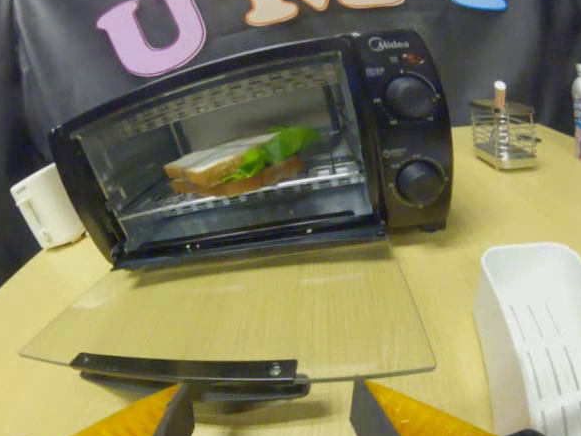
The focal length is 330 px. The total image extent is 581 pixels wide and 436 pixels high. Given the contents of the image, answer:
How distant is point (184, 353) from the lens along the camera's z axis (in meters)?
0.202

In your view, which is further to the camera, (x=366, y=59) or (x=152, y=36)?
(x=152, y=36)

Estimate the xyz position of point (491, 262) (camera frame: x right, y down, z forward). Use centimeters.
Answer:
(12.2, 2.6, 17.0)

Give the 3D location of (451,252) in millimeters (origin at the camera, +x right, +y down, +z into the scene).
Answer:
(138, 29, 255)

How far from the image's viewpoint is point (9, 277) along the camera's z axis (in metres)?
0.607

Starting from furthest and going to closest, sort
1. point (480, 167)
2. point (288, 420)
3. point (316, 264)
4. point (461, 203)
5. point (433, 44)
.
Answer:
1. point (433, 44)
2. point (480, 167)
3. point (461, 203)
4. point (316, 264)
5. point (288, 420)

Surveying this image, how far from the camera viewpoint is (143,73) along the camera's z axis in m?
0.678

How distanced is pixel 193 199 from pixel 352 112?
0.164 m

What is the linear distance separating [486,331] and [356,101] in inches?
7.59

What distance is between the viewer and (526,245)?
0.164 metres

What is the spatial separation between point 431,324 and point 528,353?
2.83 inches

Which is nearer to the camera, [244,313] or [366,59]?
[366,59]

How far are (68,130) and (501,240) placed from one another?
1.337 feet

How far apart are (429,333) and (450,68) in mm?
678

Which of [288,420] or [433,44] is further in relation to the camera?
[433,44]

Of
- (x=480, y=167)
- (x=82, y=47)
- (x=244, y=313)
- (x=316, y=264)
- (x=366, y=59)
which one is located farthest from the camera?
(x=82, y=47)

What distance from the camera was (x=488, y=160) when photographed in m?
0.411

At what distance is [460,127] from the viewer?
0.642m

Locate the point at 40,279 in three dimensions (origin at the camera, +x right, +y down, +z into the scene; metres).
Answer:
(-0.411, 0.100, 0.416)

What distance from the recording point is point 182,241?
0.295 m

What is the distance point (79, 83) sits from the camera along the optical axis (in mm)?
685

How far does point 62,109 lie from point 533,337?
3.517 ft

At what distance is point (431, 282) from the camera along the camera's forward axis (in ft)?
0.747
